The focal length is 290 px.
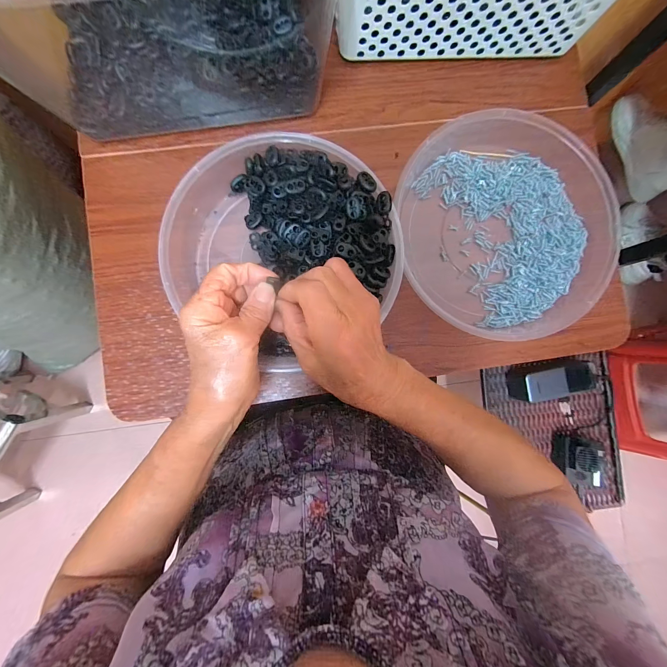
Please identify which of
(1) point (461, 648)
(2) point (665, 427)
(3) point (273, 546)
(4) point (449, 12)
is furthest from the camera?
(2) point (665, 427)

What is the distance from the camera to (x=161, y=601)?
18.5 centimetres

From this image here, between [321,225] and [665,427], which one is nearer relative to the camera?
[321,225]

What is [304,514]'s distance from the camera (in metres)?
0.23

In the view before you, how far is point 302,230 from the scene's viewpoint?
0.29m

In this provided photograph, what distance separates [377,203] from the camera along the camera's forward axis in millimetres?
279

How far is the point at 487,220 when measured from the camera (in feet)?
1.08

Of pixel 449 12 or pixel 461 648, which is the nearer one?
pixel 461 648

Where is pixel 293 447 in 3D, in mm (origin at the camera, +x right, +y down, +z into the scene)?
(-42, 123, 310)

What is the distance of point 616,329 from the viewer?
12.98 inches

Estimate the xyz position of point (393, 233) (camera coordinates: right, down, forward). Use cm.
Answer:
(5.9, -9.8, 28.5)

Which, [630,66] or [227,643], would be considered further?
[630,66]

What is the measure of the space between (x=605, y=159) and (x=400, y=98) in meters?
0.80

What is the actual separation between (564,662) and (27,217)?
0.71 meters

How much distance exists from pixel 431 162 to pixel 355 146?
0.09 metres

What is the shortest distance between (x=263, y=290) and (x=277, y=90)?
0.753 ft

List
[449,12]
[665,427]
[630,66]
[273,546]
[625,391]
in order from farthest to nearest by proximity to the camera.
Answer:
[665,427]
[625,391]
[630,66]
[449,12]
[273,546]

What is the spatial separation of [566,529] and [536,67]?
18.99 inches

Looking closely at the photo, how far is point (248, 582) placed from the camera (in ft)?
0.59

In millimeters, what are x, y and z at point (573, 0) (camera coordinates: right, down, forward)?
(231, -321, 279)

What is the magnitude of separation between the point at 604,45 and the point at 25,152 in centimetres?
102.1

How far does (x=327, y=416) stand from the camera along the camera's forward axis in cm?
36.3

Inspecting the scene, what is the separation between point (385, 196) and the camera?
27.7 centimetres
